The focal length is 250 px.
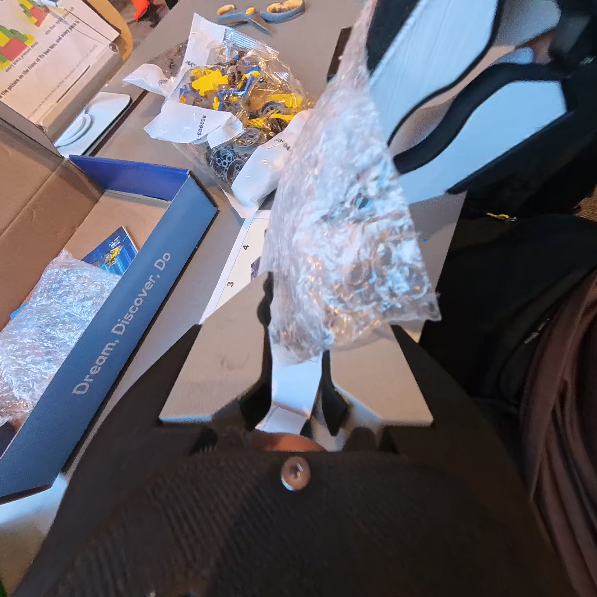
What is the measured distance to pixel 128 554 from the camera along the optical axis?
40 millimetres

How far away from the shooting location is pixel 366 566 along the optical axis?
39mm

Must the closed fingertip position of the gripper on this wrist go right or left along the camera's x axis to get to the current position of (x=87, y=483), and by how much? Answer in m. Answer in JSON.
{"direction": "left", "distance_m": 0.043}

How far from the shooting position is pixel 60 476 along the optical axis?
0.231m

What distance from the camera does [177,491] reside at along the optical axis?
4.7 cm

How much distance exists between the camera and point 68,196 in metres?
0.352

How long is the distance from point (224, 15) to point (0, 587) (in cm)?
85.9

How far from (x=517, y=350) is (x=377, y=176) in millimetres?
262

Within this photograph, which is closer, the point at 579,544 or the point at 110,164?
the point at 579,544

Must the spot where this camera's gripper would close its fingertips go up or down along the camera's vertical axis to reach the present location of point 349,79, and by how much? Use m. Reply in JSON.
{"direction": "up", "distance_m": 0.059}

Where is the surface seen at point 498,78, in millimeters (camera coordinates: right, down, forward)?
(67, -73, 83)

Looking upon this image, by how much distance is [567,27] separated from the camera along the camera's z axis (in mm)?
75

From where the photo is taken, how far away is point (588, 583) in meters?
0.182

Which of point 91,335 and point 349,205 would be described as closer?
point 349,205

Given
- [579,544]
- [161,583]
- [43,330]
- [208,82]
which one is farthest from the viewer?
[208,82]

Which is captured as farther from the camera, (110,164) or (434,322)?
(110,164)

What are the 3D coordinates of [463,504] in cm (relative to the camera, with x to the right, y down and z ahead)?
(3.0, 3.8, 4.6)

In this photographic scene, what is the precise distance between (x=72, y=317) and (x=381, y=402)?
33.0 centimetres

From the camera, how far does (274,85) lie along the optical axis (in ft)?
1.041

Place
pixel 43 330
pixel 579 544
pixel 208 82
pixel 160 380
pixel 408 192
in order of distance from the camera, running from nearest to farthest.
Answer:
pixel 160 380
pixel 408 192
pixel 579 544
pixel 43 330
pixel 208 82

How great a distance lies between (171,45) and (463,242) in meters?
0.718

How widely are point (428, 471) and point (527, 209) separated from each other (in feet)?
2.800

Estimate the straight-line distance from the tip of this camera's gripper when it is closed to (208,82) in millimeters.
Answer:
305

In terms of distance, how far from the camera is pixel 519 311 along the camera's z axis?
0.255 m

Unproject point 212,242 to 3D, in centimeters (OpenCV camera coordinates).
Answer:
(-10.1, -6.6, 29.4)

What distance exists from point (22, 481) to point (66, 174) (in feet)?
1.192

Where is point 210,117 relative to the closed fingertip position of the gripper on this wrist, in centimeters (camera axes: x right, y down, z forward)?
(-9.8, -18.7, 12.7)
